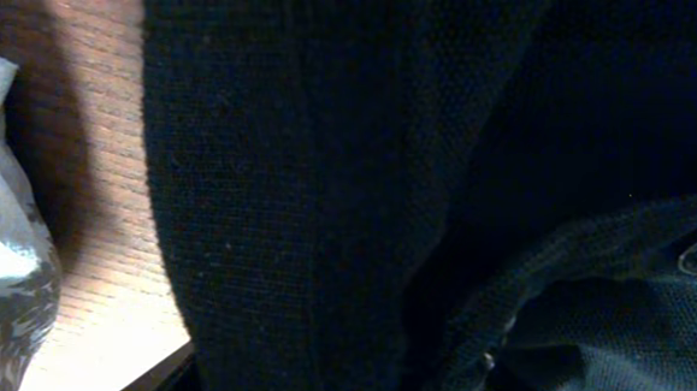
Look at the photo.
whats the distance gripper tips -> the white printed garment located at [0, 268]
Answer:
6.7 cm.
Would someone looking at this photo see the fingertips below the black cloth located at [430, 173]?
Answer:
Yes.
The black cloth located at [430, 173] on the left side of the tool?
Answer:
No.
